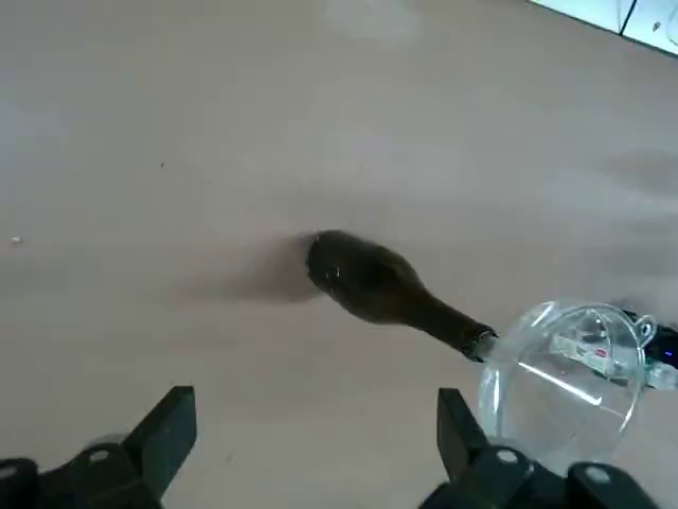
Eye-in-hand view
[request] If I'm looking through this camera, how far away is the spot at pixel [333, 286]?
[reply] 48 centimetres
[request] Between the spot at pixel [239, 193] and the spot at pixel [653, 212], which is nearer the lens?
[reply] the spot at pixel [239, 193]
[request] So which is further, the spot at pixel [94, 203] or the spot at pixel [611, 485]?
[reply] the spot at pixel [94, 203]
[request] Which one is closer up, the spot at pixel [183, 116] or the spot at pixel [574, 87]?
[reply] the spot at pixel [183, 116]
